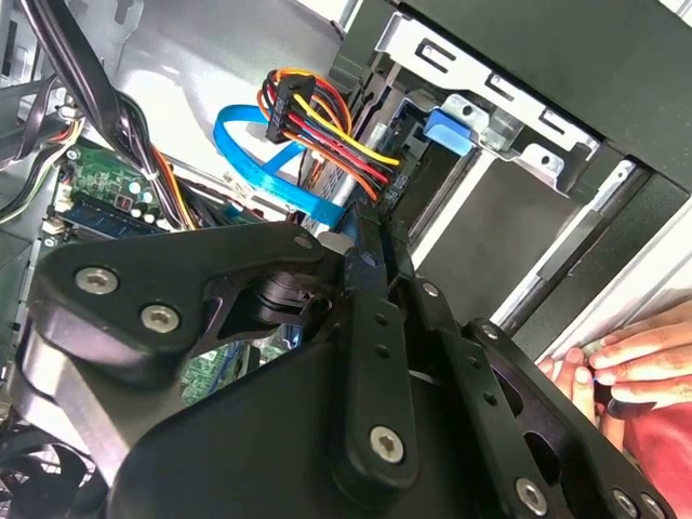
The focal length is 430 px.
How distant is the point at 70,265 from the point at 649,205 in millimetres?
173

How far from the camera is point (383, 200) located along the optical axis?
158 mm

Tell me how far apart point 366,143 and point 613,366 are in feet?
1.14

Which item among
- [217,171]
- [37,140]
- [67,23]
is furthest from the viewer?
[217,171]

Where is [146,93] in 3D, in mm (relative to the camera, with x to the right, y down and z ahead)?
(-132, -109, 283)

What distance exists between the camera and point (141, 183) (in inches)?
11.48

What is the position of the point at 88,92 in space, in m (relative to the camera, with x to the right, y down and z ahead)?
(-0.102, -0.066, 0.169)

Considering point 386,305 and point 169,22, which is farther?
point 169,22

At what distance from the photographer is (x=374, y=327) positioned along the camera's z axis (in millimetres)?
91

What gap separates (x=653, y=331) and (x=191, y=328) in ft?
1.37

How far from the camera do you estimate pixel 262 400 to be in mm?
71

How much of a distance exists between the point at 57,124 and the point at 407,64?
0.728 ft

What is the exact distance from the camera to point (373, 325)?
0.298 feet

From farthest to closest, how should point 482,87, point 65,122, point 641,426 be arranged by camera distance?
point 641,426
point 65,122
point 482,87

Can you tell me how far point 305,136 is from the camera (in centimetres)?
15.6

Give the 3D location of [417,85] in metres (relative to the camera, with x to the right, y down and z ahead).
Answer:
(0.027, -0.062, 0.155)

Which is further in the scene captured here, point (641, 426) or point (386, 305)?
point (641, 426)

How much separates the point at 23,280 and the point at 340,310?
0.34 metres

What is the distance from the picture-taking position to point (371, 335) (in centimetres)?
8.7

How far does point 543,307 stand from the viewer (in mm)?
168

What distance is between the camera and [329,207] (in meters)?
0.16

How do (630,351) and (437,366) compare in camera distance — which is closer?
(437,366)

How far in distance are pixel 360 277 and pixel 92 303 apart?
64 mm
